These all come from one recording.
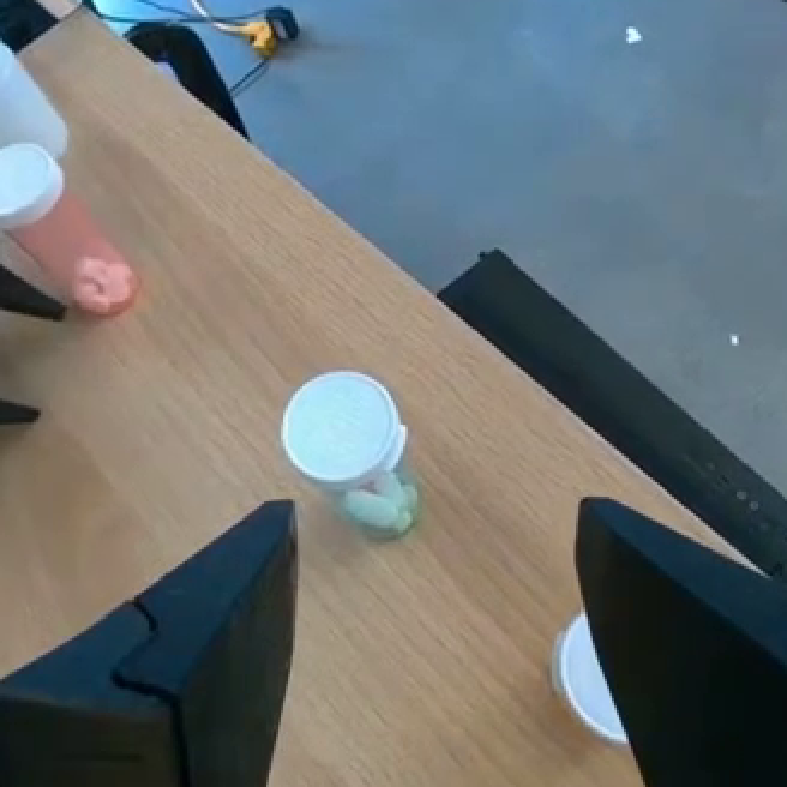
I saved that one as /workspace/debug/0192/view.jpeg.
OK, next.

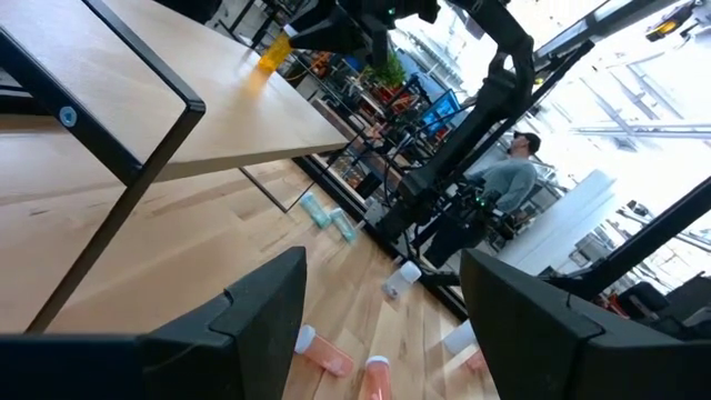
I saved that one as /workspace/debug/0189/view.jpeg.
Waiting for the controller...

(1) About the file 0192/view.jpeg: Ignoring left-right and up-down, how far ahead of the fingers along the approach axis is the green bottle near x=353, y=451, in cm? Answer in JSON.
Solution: {"value_cm": 6.0}
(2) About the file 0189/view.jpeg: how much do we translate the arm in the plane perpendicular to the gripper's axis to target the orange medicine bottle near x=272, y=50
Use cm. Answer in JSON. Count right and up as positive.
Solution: {"right_cm": -11.9, "up_cm": 8.2}
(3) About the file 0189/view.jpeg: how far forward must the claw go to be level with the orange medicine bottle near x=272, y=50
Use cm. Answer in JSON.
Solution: {"value_cm": 39.4}
